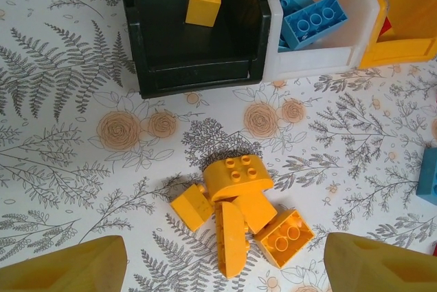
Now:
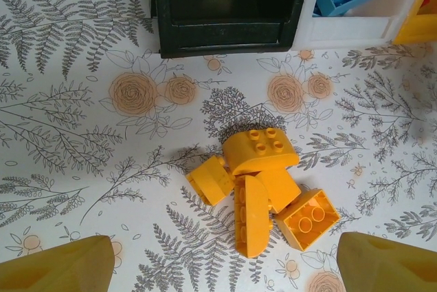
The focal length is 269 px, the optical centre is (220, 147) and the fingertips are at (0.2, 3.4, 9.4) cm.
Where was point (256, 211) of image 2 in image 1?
[233, 234]
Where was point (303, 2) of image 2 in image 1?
[267, 42]
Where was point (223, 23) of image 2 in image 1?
[196, 65]
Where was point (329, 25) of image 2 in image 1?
[295, 58]
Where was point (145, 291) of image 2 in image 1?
out of view
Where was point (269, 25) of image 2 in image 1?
[238, 63]
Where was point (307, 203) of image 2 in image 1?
[283, 223]
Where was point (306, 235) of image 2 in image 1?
[283, 253]
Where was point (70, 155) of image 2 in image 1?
[63, 190]
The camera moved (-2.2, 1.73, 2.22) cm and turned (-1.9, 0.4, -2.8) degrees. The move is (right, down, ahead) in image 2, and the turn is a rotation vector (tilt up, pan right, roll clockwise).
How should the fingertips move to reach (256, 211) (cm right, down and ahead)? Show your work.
Same point in image 1: (233, 234)
Lens distortion: small
Corrected for the turn = (233, 234) rotated by (1.9, -0.4, 2.8) degrees = (227, 225)
Parallax in x = 227 - 256 = -29 px
Pixels from centre = 227 - 220 = 7 px
Depth = (focal length · move right - pixels from centre · move ahead) / parallax = (269 · (-2.2) - 7 · 2.22) / (-29) = (-591.8 - 15.54) / (-29) = -607.34 / (-29) = 20.9 cm
Right of the camera = (x - centre x) · depth / focal length = (256 - 220) · 20.9 / 269 = 2.8 cm
Down from the camera = (y - centre y) · depth / focal length = (211 - 147) · 20.9 / 269 = 5.0 cm
From the fingertips = (right, down, depth) - fingertips = (2.8, 5.0, 20.9) - (0.2, 3.4, 9.4) = (2.6, 1.6, 11.5) cm
Would closing now pinch that exact spot? no
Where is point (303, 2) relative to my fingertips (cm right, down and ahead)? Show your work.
Same point in image 1: (267, 42)
Lens distortion: small
Corrected for the turn = (267, 42) rotated by (1.9, -0.4, 2.8) degrees = (271, 34)
Parallax in x = 271 - 303 = -32 px
Pixels from centre = 271 - 220 = 51 px
Depth = (focal length · move right - pixels from centre · move ahead) / parallax = (269 · (-2.2) - 51 · 2.22) / (-32) = (-591.8 - 113.22) / (-32) = -705.02 / (-32) = 22.0 cm
Right of the camera ≈ 6.9 cm
Down from the camera ≈ -12.0 cm
From the fingertips = (right, down, depth) - fingertips = (6.9, -12.0, 22.0) - (0.2, 3.4, 9.4) = (6.7, -15.4, 12.6) cm
Would closing now pinch that exact spot? no
